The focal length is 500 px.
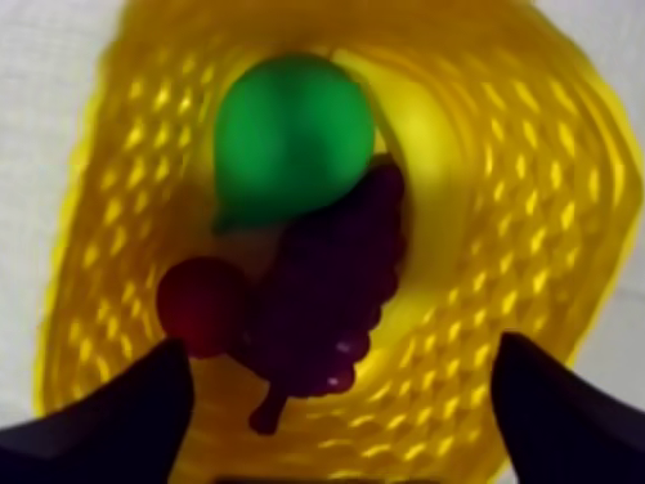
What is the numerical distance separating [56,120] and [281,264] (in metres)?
0.135

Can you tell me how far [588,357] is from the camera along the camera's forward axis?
0.931 ft

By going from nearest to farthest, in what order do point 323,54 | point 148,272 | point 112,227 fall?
point 112,227
point 323,54
point 148,272

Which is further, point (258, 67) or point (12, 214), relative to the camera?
point (12, 214)

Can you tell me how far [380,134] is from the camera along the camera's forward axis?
21.1 centimetres

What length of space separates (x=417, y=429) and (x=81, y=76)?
0.773ft

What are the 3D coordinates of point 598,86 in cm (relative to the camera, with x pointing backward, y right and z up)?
(-13.1, 8.4, 4.8)

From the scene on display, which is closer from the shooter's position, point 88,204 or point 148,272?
point 88,204

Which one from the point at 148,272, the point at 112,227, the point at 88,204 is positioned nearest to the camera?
the point at 88,204

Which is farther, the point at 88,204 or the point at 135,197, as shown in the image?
the point at 135,197

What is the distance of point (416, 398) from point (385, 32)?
6.63 inches

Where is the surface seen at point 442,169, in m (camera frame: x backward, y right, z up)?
(-0.217, 0.053, 0.033)

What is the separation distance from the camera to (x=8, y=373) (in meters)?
0.251

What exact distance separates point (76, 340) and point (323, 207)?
109 millimetres

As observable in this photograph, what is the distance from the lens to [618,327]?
0.280 m

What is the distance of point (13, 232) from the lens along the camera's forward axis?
0.756 ft

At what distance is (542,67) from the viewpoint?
14.9 cm

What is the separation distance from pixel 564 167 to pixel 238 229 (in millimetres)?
145

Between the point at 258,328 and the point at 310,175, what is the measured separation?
73mm

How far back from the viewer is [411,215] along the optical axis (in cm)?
22.2

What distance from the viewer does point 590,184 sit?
0.171 meters

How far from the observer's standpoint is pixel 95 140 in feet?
0.408

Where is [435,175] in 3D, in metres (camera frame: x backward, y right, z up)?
(-0.218, 0.050, 0.030)
